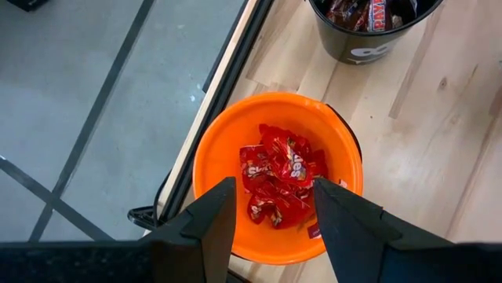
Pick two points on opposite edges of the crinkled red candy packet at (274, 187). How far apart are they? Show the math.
Real span ≈ 11.4 cm
Edge pixels: (262, 221), (294, 134)
Apparent span = sqrt((294 - 262)^2 + (221 - 134)^2) = 93 px
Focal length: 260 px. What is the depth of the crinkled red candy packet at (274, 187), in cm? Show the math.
Depth = focal length * real span / apparent span = 260 * 11.4 / 93 = 31.9 cm
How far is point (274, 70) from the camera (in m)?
0.400
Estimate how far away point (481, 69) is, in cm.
33.4
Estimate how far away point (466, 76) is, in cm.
33.7
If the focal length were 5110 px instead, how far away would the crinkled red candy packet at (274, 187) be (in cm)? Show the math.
Depth = focal length * real span / apparent span = 5110 * 11.4 / 93 = 626.4 cm
